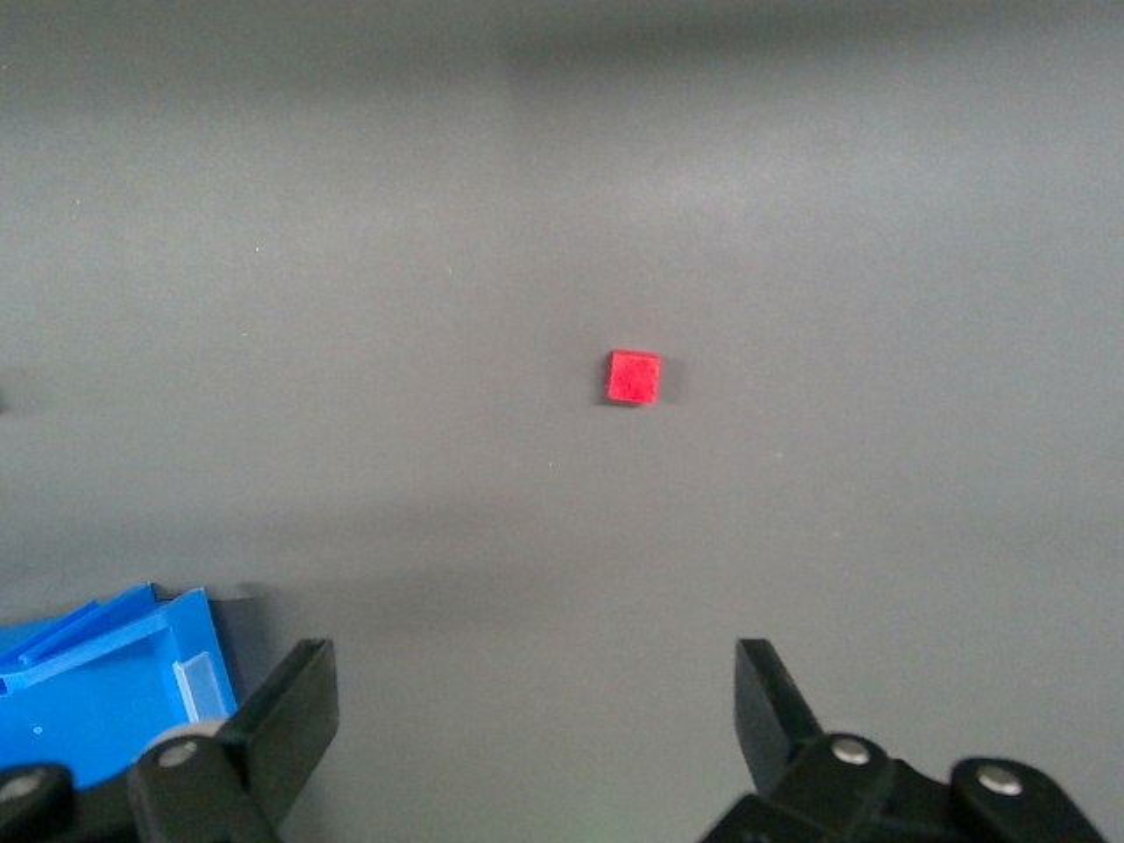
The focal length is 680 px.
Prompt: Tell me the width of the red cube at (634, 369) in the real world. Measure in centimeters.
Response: 3.7 cm

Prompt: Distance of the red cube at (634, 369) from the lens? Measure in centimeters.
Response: 53.4 cm

